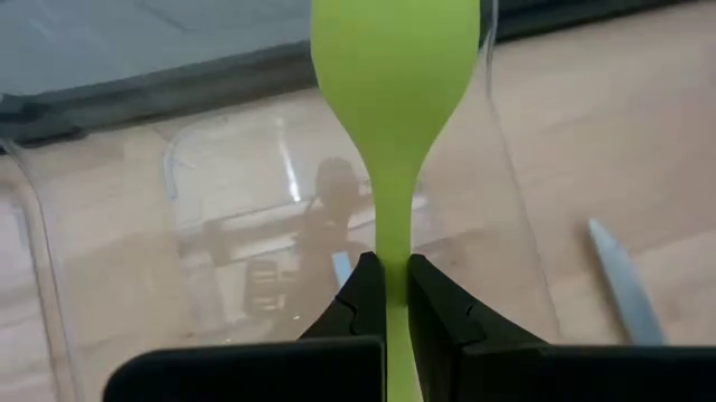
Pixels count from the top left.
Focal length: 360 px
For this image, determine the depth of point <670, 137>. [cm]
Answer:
24.7 cm
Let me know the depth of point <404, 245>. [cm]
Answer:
10.1 cm
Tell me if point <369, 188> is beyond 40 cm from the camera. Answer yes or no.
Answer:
no
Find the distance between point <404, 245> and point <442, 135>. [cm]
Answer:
14.4 cm
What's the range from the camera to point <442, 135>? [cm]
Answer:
22.9 cm
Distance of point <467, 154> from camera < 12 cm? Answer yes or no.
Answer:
no
